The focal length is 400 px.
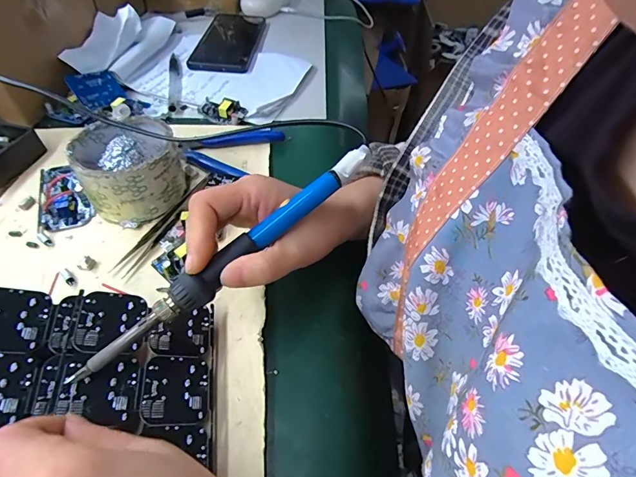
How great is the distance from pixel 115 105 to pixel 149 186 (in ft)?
0.553

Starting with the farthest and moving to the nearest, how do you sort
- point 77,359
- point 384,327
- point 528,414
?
point 384,327, point 77,359, point 528,414

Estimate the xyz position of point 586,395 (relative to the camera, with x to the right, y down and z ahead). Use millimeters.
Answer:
(75, 44, 110)

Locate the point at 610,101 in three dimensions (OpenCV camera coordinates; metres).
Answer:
(0.118, -0.055, 0.160)

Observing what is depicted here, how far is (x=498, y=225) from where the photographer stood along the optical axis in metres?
0.191

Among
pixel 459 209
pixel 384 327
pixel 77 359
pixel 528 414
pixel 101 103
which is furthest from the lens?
pixel 101 103

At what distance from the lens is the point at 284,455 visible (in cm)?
22.9

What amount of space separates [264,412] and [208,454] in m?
0.038

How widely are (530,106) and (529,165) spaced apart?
0.092 feet

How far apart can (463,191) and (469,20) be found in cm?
140.4

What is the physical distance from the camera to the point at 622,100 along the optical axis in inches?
6.14

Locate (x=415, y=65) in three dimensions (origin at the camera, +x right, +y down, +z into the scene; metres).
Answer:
(0.334, -0.594, 1.360)

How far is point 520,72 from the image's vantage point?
0.626 feet

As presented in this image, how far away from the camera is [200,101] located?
1.513 ft

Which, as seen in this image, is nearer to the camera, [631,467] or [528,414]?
[631,467]

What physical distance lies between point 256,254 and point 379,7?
4.280 ft

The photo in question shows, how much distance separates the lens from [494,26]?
0.723 feet

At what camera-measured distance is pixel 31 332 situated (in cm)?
23.1

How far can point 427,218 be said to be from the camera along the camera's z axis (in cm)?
22.0

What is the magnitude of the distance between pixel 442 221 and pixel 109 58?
0.451 m

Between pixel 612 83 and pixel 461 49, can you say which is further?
pixel 461 49

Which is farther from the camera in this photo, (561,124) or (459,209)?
(459,209)

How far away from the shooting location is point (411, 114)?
1.160 m
